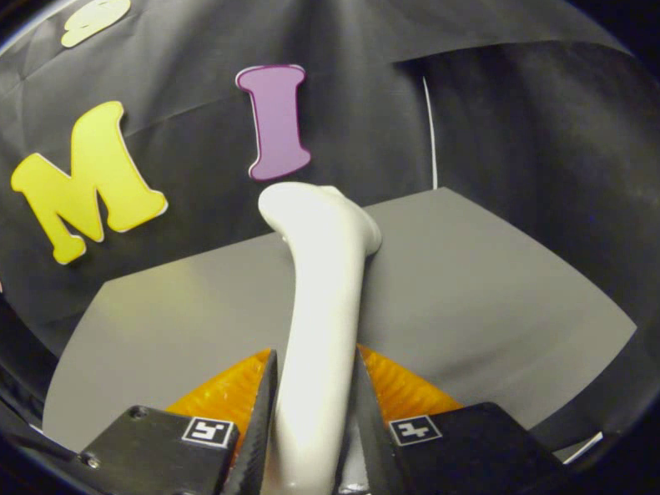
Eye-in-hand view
The image puts the spot at pixel (262,164) at a depth of 54.8cm.
Between the spot at pixel (281,171) and the spot at pixel (434,88), the greater distance from the camera belongs to the spot at pixel (281,171).
From the lens, the booth wall located at (176,108) is about 40.0cm away.
